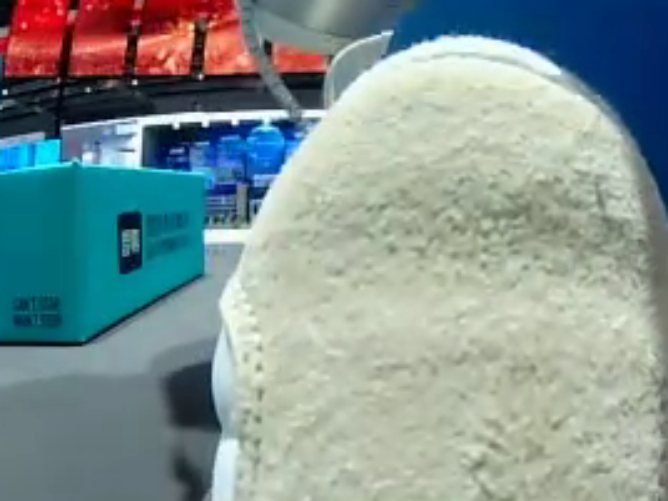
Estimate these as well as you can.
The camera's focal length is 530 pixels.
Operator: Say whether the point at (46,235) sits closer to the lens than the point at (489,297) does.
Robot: no
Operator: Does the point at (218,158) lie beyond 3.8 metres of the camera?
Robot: yes
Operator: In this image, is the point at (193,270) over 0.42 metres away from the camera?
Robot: yes
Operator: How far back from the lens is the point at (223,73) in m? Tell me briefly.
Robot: 5.278 metres from the camera.
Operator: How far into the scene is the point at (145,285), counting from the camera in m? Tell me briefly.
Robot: Around 0.521 metres.
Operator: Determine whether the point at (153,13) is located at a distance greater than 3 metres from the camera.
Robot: yes
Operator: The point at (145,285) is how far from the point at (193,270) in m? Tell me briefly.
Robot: approx 0.163 metres
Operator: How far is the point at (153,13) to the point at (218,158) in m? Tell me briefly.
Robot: Straight line: 1.867 metres.
